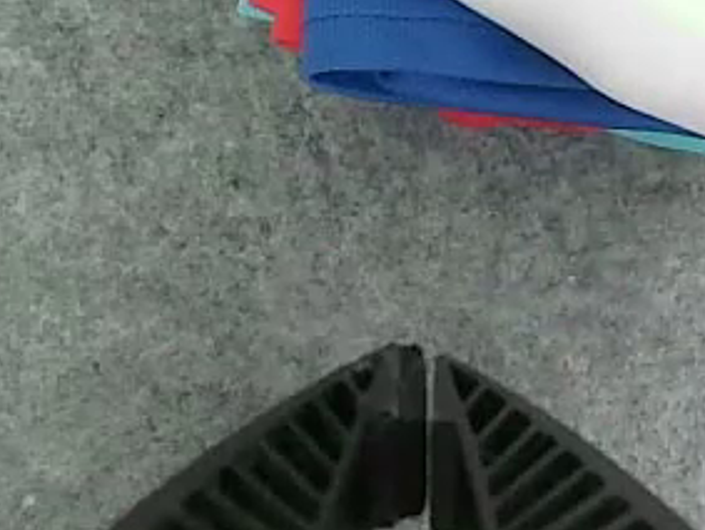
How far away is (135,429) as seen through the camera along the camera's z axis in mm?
276

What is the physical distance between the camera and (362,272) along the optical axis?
27.4 cm

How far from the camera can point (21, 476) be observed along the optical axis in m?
0.275

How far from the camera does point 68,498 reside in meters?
0.277

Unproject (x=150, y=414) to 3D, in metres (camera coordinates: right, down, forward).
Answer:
(-0.047, 0.035, 0.275)

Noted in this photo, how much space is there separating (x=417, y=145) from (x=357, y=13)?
0.066m

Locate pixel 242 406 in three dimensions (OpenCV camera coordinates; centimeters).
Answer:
(-2.6, 3.4, 27.7)

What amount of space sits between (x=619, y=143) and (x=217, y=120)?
9.8 cm

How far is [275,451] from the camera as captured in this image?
0.114 m

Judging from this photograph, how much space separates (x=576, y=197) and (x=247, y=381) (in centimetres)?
9.2

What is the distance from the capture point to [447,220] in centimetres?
27.4

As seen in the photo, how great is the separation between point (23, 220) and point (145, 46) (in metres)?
0.048

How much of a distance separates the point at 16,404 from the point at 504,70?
0.141 meters

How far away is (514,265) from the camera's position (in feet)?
0.906

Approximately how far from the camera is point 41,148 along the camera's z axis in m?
0.267

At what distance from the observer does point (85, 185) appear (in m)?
0.268

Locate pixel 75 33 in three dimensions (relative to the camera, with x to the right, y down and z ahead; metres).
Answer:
(-0.062, -0.053, 0.264)
